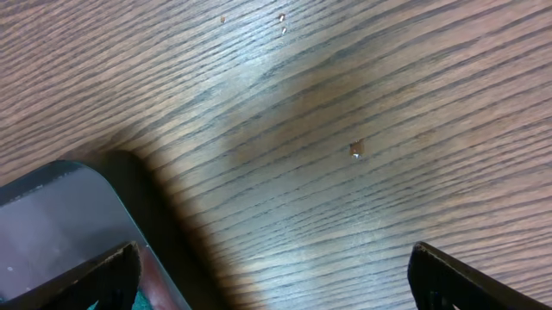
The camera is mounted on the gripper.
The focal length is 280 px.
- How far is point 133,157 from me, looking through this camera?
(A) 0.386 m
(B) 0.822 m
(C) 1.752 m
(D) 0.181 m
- (D) 0.181 m
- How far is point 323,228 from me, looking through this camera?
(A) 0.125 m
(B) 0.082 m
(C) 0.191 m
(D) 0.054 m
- (C) 0.191 m
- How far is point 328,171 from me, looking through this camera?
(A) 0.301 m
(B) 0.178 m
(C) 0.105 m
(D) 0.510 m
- (B) 0.178 m
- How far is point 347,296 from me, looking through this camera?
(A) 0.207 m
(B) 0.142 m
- (A) 0.207 m
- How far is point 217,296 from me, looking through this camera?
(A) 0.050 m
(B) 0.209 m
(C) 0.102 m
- (B) 0.209 m
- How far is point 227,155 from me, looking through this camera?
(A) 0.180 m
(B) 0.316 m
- (A) 0.180 m
